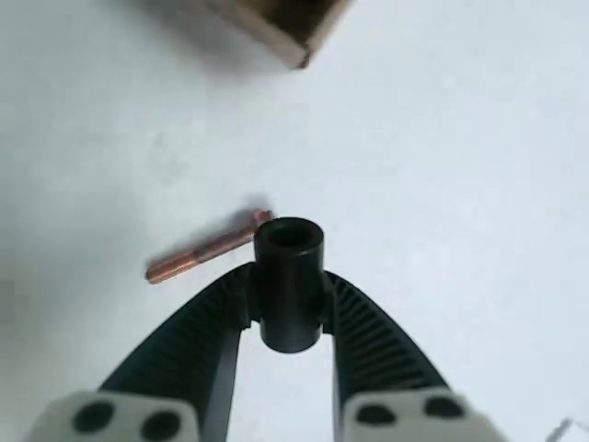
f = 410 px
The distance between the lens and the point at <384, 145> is 207 mm.
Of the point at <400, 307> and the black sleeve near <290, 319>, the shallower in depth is the black sleeve near <290, 319>.
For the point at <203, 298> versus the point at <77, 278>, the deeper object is the point at <77, 278>.
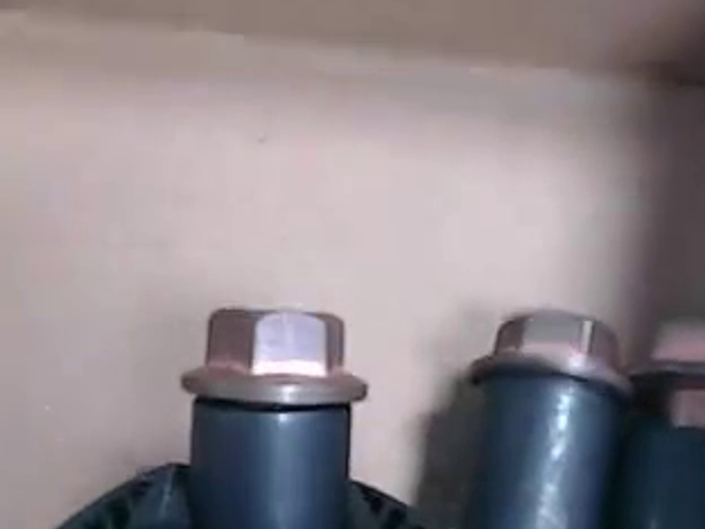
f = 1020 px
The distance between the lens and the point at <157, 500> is 121 mm.
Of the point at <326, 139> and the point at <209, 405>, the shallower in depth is the point at <209, 405>.
